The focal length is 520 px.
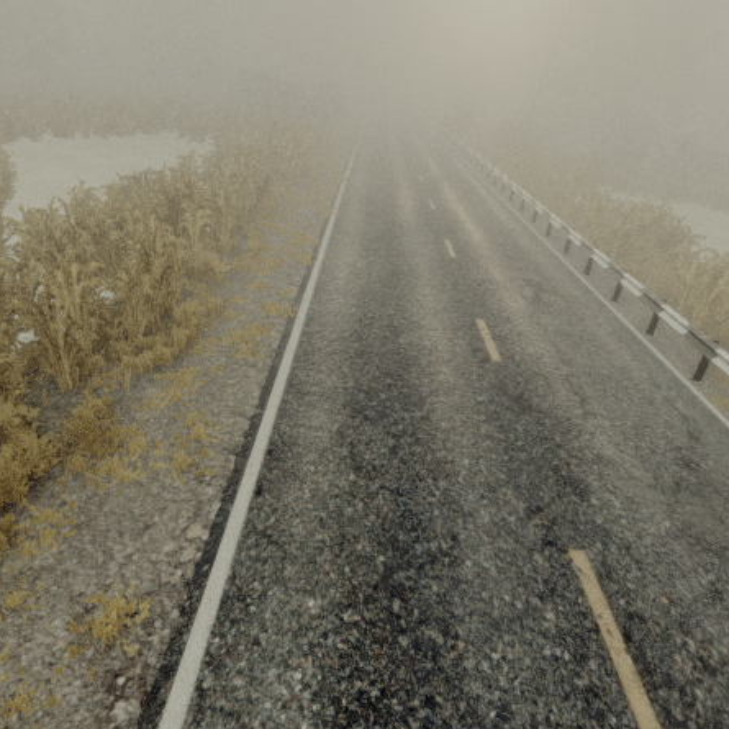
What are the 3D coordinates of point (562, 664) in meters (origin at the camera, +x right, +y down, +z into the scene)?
(1.66, 2.51, 4.81)

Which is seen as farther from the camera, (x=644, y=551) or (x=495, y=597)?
(x=644, y=551)

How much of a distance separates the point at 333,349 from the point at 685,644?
5.96 metres

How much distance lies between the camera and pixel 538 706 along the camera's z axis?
4478mm

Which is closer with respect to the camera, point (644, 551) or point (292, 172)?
point (644, 551)

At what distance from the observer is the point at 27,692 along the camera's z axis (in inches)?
165

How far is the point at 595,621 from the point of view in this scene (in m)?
5.21

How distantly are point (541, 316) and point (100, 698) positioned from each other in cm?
1011

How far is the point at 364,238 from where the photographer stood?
600 inches

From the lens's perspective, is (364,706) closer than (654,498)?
Yes

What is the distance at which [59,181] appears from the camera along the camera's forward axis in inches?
801

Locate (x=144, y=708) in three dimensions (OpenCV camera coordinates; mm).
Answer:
(-1692, 2601, 4208)

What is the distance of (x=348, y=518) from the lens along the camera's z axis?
589 centimetres

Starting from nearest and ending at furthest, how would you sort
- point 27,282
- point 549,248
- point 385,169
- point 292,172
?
point 27,282 < point 549,248 < point 292,172 < point 385,169

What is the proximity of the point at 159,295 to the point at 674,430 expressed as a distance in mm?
8578

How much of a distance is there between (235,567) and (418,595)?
1766 millimetres

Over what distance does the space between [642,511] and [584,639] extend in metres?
2.21

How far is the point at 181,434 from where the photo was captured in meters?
6.99

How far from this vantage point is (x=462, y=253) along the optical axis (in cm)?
1500

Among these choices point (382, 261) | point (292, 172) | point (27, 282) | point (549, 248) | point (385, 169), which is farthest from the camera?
point (385, 169)

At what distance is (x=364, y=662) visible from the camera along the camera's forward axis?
459 centimetres

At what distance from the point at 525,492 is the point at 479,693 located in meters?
2.58
